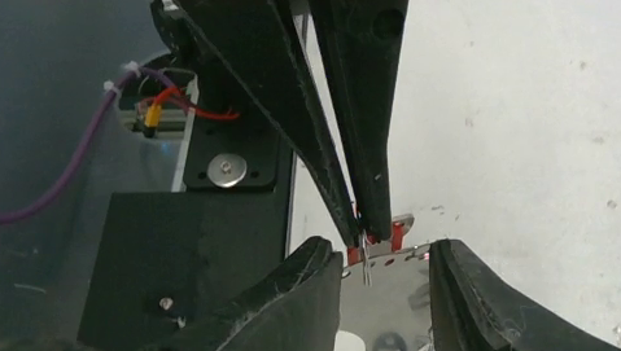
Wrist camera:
- What's the z-distance of the surface at (283,157) from the camera (mm)?
- 449 millimeters
- How far back from the lens is the surface at (108,222) (mm)?
- 442 millimeters
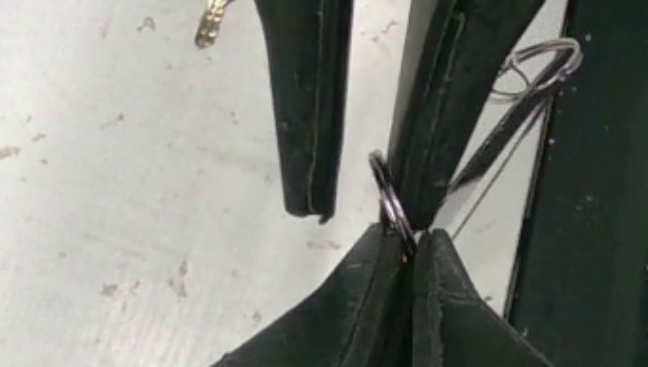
- What's the z-distance of the surface at (534,213) from the camera (mm)?
- 345 millimeters
- How far back from the lens is the surface at (335,75) (mm)?
- 121 millimeters
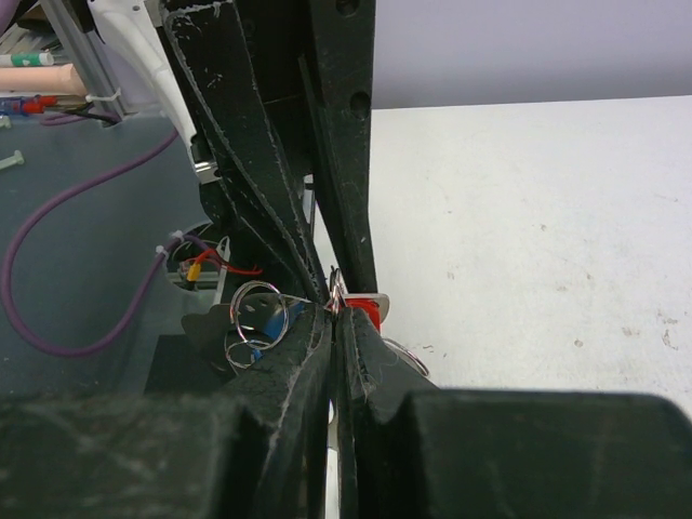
- What's the z-distance of the surface at (407,41) from the camera (mm)?
- 619 millimeters
- How far back from the lens is the surface at (433,160) (mm)?
- 574 millimeters
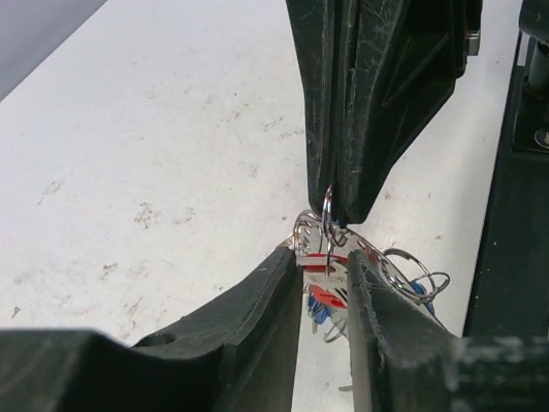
- What's the z-distance of the surface at (139,139) from the camera (mm)?
- 589 millimeters
- How far back from the lens is the surface at (346,99) (mm)?
- 143 millimeters
